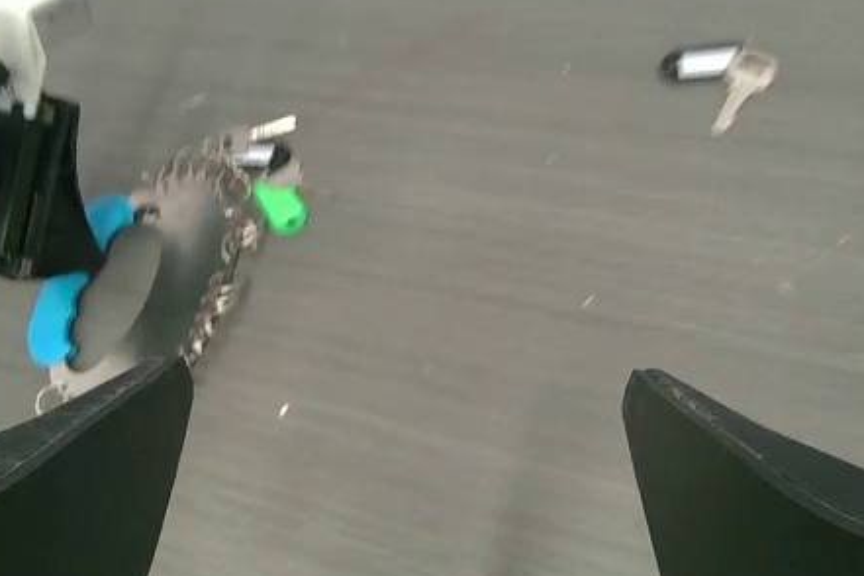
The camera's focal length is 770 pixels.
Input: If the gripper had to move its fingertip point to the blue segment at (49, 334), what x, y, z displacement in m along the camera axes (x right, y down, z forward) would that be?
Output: (-0.220, 0.009, 0.314)
